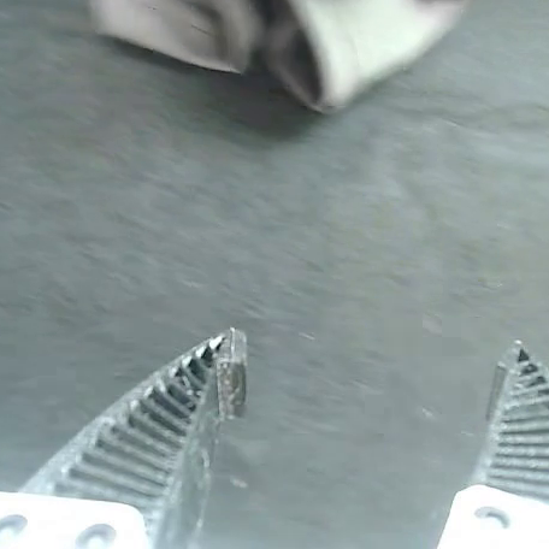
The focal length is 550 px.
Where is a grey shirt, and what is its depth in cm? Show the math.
Position in the image: (279, 21)
Opposite edges: (124, 41), (437, 41)
Size in the image = 437 - 124 = 313 px
Real size ≈ 11.2 cm
Distance from the camera = focal length · real size / size in the image = 550 · 11.2 / 313 = 19.7 cm
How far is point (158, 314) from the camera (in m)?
0.154
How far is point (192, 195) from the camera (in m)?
0.164
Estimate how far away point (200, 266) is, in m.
0.160
